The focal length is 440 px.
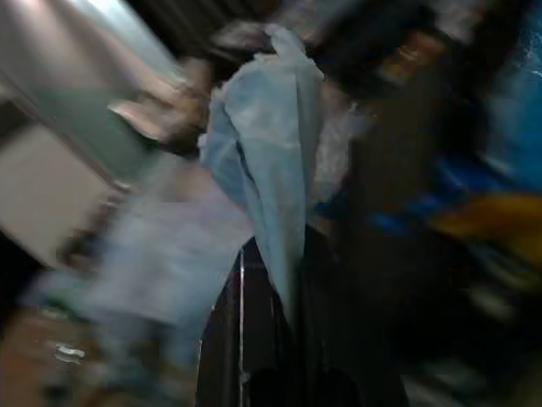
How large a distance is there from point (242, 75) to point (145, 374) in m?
0.36

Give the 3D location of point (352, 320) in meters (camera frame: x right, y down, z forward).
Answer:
(0.013, 0.019, 0.073)

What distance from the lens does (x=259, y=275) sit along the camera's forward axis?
3.19 inches

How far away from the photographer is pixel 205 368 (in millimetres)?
70

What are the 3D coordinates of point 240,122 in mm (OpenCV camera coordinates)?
(-7, -17, 91)

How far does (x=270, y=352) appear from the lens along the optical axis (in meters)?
0.07

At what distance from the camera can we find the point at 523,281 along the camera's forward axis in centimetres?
21.2

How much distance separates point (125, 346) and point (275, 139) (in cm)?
35.6

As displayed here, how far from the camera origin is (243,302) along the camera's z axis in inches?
2.95

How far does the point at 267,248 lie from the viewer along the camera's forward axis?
0.276ft

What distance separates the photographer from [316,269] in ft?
0.27

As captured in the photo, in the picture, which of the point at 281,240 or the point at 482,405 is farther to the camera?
the point at 482,405

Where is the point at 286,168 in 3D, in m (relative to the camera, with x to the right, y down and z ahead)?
(0.003, -0.007, 0.086)

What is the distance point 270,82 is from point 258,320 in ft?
0.17

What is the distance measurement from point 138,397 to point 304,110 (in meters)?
0.36

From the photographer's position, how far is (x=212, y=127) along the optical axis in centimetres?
11.5

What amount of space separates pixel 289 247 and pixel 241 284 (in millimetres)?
11

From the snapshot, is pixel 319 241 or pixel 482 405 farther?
pixel 482 405

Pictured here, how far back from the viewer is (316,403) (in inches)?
2.71
